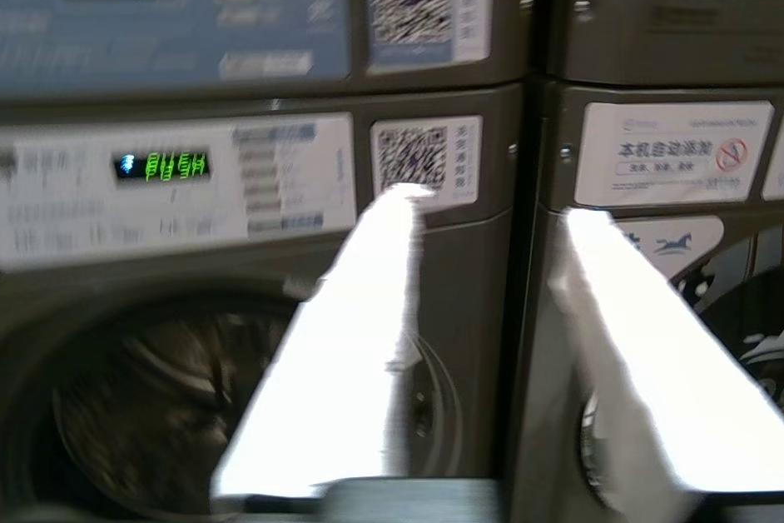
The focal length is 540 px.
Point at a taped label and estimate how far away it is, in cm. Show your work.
Position in the image: (93, 192)
Opposite edges: (152, 123), (157, 254)
Size in pixels = √((157 - 152)² + (254 - 123)²) = 131 px
True size ≈ 10.7 cm
Distance = focal length × true size / size in pixels = 540 × 10.7 / 131 = 44.1 cm
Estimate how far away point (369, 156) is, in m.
0.47
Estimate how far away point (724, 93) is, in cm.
51.9
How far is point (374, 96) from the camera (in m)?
0.45
